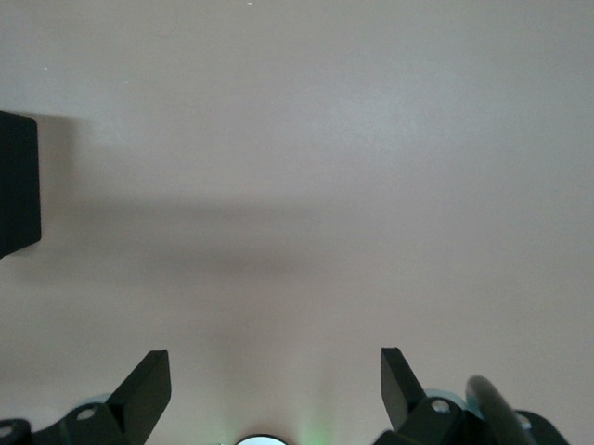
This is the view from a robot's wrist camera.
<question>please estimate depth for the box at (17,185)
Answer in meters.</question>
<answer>0.580 meters.</answer>
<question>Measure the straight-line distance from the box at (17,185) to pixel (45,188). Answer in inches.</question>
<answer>2.5 inches.</answer>
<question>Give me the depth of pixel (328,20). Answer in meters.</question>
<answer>0.561 meters.</answer>
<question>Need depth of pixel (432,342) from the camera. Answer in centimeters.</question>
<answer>65.4 centimeters.</answer>
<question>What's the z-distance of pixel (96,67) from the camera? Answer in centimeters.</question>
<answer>59.7 centimeters.</answer>
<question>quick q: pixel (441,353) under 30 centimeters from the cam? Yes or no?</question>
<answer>No.</answer>
